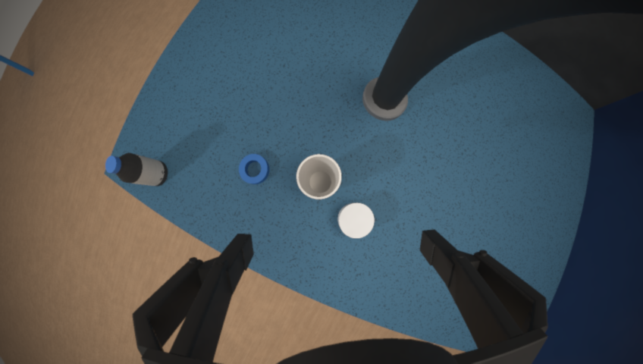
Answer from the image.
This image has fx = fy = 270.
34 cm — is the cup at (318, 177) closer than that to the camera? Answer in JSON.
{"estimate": false}

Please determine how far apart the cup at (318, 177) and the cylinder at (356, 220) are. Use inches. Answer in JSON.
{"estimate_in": 4}

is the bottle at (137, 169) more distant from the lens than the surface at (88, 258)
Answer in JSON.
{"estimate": false}

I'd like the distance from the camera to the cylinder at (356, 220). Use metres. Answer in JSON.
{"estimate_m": 0.44}

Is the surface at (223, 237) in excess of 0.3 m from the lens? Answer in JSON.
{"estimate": true}

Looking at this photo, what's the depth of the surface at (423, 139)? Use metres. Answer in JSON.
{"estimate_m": 0.50}

